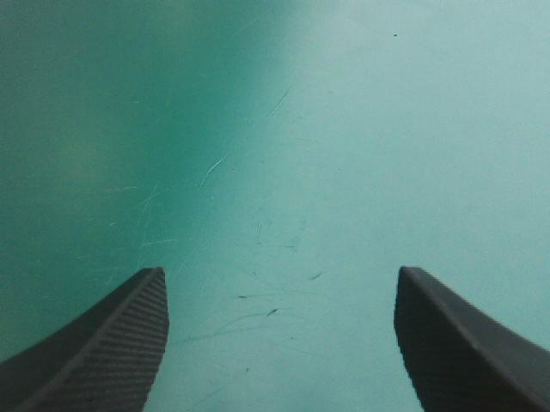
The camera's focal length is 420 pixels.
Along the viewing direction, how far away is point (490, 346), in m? ~0.078 m
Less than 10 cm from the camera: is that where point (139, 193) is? Nope
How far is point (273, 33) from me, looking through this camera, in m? ~0.376 m
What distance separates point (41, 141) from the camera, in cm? ~29.7 cm
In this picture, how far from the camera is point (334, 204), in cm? ~28.2 cm
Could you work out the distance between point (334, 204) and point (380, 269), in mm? ~51 mm
